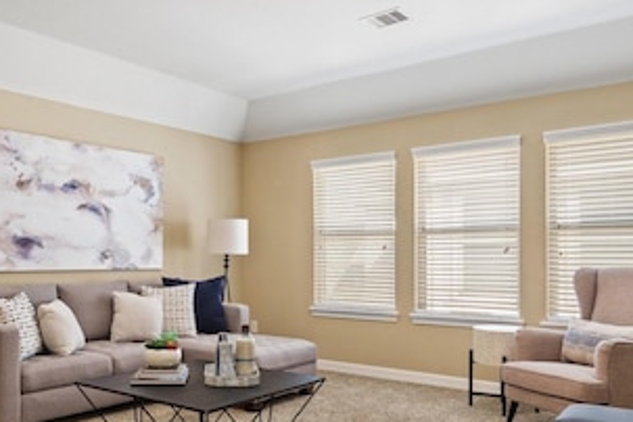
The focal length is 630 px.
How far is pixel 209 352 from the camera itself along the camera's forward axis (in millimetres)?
4311

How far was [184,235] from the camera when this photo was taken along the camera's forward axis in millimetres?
6005

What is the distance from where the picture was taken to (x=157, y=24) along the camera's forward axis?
14.5 ft

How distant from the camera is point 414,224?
5714 millimetres

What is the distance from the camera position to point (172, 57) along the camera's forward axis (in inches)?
201

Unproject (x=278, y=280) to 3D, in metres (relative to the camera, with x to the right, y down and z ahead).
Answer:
(-0.41, 0.73, 6.44)

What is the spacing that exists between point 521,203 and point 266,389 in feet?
9.58

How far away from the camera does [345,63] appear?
5.49 metres

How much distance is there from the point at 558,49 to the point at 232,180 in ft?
10.5

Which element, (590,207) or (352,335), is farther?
(352,335)

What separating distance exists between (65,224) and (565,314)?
3.89m

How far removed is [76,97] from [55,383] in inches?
95.2

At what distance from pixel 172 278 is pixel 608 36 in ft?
12.2

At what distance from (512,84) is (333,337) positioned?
2.66 meters

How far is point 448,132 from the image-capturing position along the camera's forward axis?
5597 millimetres

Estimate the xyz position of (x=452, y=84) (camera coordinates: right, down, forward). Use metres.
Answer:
(1.05, -0.99, 5.43)

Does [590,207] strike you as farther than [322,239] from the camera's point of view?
No

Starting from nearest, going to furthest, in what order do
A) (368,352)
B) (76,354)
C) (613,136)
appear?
1. (76,354)
2. (613,136)
3. (368,352)

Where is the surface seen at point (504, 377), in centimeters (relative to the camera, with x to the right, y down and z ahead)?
(119, 109, 421)

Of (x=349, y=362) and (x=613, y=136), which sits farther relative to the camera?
(x=349, y=362)

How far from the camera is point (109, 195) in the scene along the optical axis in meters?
5.17

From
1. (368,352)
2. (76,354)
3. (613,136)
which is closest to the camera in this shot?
(76,354)

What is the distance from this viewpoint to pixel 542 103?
5.22 m
